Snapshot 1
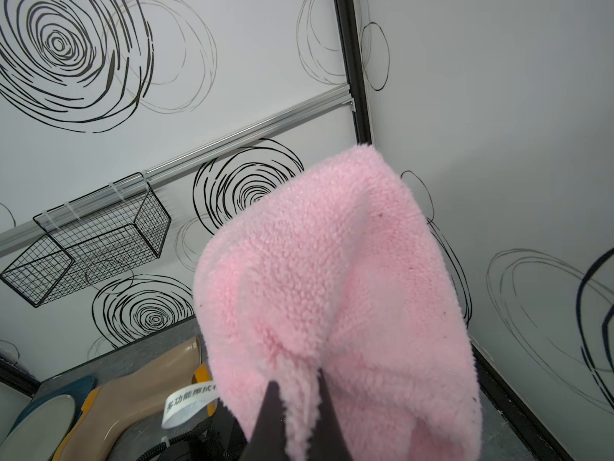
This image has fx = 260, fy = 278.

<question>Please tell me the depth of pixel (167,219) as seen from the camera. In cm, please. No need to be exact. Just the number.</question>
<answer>62</answer>
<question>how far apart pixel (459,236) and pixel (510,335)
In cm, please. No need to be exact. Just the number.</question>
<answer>17</answer>
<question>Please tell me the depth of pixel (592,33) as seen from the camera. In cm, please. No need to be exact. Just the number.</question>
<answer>21</answer>
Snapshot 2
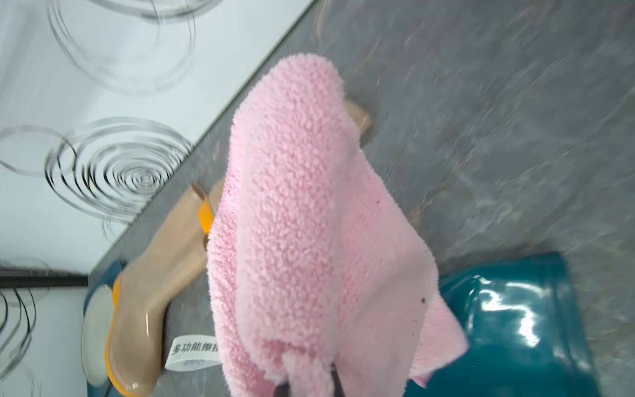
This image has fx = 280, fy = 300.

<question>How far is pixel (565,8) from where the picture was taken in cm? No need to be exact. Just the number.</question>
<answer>28</answer>
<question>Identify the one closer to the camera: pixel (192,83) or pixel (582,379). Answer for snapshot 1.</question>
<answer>pixel (582,379)</answer>
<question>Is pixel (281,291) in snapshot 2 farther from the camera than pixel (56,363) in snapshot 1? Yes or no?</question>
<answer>no</answer>
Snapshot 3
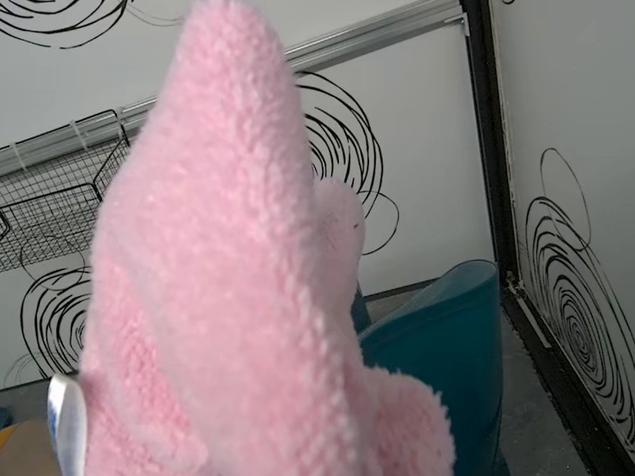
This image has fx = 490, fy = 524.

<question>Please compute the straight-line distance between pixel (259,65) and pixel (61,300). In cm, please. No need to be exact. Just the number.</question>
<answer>99</answer>
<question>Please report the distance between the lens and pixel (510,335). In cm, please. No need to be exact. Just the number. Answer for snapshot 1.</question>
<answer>44</answer>
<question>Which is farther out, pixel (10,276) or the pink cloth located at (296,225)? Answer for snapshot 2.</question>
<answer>pixel (10,276)</answer>
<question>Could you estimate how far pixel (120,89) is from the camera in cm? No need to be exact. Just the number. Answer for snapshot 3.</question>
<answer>72</answer>
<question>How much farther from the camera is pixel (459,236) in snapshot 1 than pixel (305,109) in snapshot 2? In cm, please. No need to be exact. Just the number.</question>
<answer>39</answer>
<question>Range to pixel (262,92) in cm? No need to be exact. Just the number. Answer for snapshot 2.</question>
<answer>9</answer>
